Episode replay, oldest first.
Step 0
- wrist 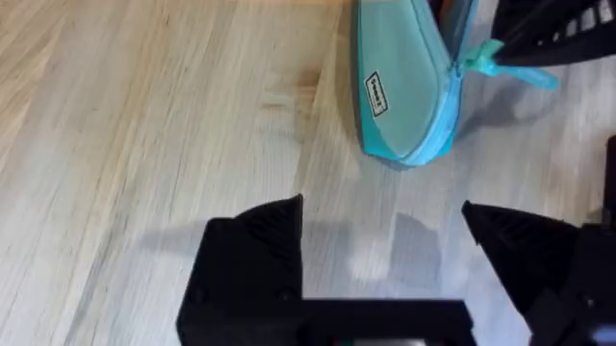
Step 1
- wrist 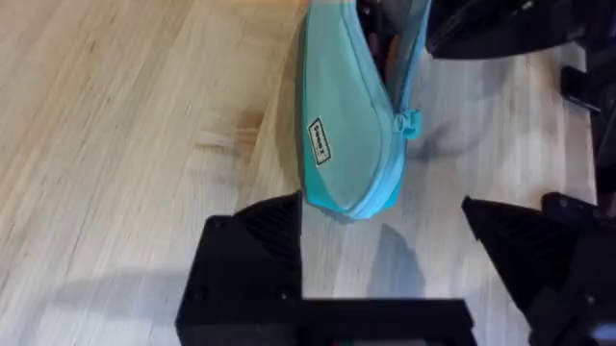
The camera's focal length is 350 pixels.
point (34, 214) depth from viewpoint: 23.9 centimeters
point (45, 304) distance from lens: 22.6 centimeters
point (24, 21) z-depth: 27.7 centimeters
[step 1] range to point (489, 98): 37.9 centimeters
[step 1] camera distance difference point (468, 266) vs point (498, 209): 11.7 centimeters
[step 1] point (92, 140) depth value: 26.3 centimeters
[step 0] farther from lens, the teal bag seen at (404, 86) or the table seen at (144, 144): The table
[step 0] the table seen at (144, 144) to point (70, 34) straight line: 12.0 centimeters
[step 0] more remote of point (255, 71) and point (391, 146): Point (255, 71)
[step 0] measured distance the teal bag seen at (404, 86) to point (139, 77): 22.6 centimeters
